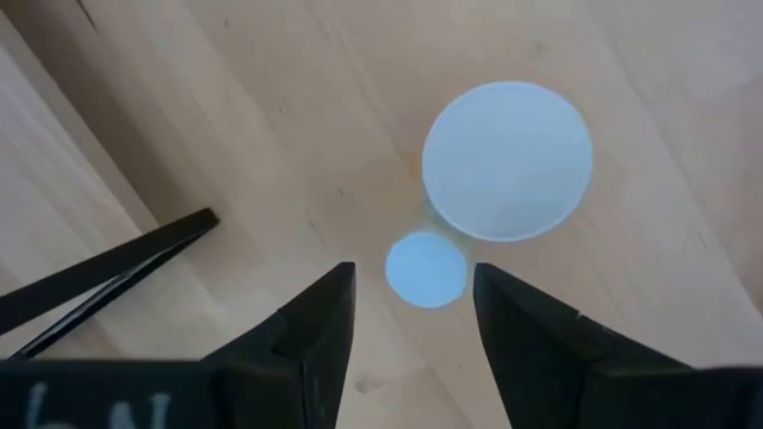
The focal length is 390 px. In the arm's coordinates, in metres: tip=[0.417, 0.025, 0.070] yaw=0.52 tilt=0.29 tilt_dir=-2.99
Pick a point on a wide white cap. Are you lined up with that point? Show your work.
Wide white cap: pixel (507, 161)
Where the gripper would land: (426, 257)
Error right in the picture ≈ 0.022 m
Error up in the picture ≈ 0.032 m
Picture right, in the arm's axes = (cos(yaw), sin(yaw)) = (cos(0.52), sin(0.52)) = (0.868, 0.497)
Picture up, in the arm's axes = (-sin(yaw), cos(yaw)) = (-0.497, 0.868)
Move = error right · picture right + error up · picture up = 0.022 · (0.868, 0.497) + 0.032 · (-0.497, 0.868) = (0.003, 0.039) m
Goal = tip + move = (0.417, 0.025) + (0.003, 0.039) = (0.420, 0.064) m
Distance to move = √(0.003² + 0.039²) = 0.039 m
Lined up (within 0.02 m)? 0.039 ≥ 0.02, so no
